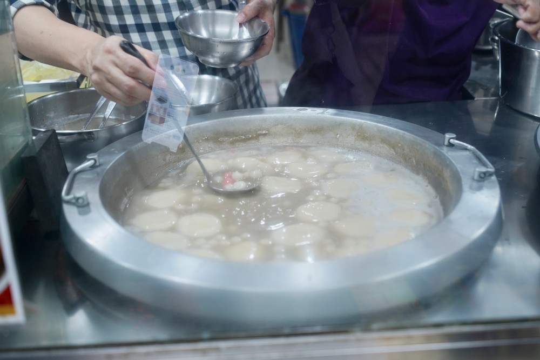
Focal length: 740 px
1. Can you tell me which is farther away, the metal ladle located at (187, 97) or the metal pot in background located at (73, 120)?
The metal pot in background.
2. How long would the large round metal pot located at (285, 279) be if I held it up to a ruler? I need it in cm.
54.3 cm.
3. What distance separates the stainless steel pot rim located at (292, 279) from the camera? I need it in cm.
86.0 cm.
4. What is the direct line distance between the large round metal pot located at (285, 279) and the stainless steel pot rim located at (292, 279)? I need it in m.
0.009 m.
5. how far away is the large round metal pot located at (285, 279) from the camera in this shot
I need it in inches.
33.9 in.
